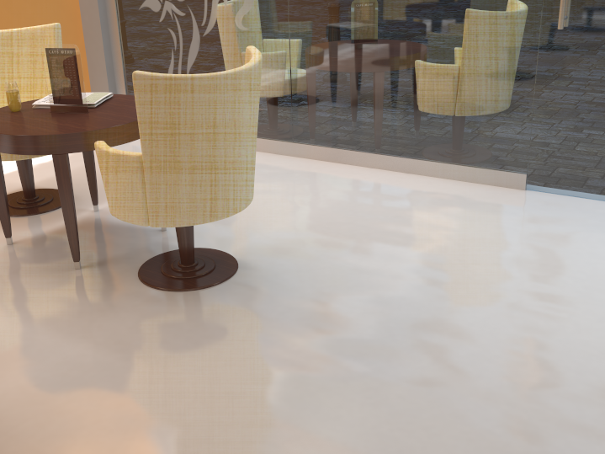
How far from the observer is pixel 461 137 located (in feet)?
15.1

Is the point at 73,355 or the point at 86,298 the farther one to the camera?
the point at 86,298

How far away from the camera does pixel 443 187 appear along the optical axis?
458cm

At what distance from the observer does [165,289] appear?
133 inches

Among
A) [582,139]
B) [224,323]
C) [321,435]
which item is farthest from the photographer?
[582,139]

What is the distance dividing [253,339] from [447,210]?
5.56 ft

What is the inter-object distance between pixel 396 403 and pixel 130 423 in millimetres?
899

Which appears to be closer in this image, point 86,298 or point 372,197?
point 86,298

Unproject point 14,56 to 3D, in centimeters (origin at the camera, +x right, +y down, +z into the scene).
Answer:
(-175, -104, 452)

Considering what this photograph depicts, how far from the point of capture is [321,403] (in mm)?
2546

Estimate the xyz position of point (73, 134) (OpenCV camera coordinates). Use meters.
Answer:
(-1.03, -0.42, 3.36)

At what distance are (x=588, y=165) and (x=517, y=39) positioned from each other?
82 cm

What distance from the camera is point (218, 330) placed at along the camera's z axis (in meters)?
3.03

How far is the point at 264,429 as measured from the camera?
242 cm

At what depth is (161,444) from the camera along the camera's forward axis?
2.37 meters

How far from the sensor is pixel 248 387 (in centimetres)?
265

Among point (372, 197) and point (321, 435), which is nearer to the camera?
point (321, 435)

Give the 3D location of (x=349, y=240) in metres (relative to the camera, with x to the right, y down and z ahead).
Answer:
(0.24, 0.07, 3.85)

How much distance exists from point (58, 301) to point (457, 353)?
1748 mm

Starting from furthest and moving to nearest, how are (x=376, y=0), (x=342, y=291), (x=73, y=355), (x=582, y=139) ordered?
1. (x=376, y=0)
2. (x=582, y=139)
3. (x=342, y=291)
4. (x=73, y=355)

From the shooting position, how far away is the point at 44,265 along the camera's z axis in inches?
144

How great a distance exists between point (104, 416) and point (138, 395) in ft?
0.49

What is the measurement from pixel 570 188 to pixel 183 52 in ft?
9.46
